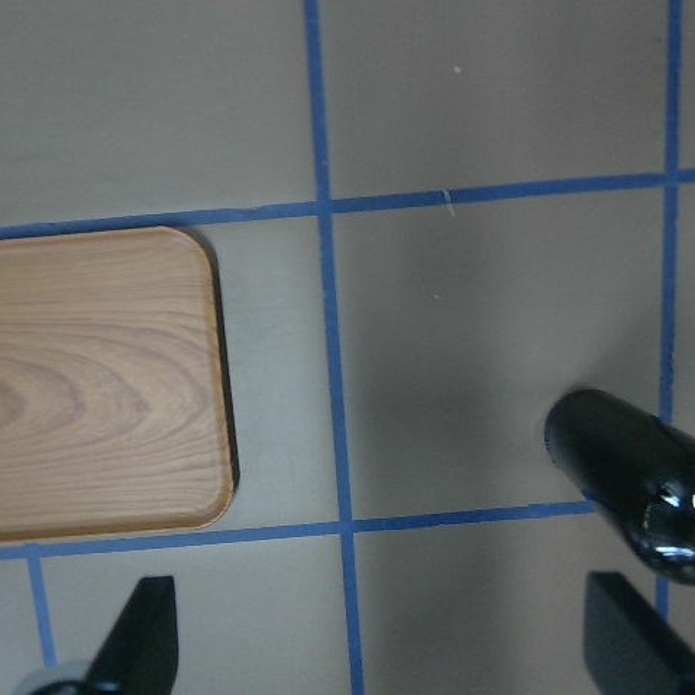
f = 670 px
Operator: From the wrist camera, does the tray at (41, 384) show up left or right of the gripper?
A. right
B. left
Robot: B.
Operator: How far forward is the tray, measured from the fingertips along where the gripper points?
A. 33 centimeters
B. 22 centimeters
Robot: A.
